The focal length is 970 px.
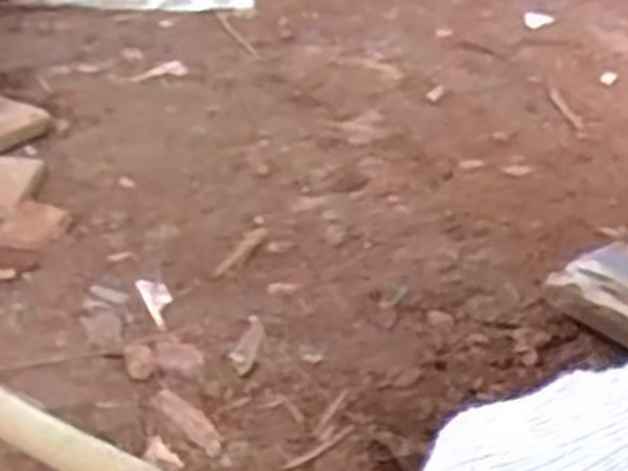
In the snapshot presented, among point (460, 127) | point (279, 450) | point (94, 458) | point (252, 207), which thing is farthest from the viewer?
point (460, 127)

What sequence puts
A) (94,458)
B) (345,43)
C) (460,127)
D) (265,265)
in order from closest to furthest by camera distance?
(94,458) < (265,265) < (460,127) < (345,43)

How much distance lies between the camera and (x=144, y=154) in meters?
0.724

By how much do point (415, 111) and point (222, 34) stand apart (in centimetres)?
24.0

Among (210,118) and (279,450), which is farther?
(210,118)

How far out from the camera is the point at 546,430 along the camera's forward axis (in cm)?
28.9

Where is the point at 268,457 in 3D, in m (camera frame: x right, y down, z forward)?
(-0.022, 0.106, 0.470)

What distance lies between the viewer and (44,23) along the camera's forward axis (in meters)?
0.957

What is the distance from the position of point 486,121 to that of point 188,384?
386 millimetres

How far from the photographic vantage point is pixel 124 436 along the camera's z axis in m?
0.475

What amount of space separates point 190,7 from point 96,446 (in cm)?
66.2

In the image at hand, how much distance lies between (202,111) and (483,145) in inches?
8.94

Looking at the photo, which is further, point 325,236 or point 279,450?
point 325,236

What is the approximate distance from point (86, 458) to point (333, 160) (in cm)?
34.7

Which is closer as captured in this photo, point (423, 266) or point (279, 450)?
point (279, 450)

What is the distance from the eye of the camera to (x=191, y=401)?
495 mm

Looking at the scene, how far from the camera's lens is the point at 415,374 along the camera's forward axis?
1.710 ft

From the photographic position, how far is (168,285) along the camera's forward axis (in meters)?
0.602

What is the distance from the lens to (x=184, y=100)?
812 mm

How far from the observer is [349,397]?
1.668 feet

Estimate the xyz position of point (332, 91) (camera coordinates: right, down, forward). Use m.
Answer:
(0.016, -0.122, 0.820)

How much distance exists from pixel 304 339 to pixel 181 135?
10.22 inches

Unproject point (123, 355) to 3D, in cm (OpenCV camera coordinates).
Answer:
(-10.0, 6.3, 52.1)
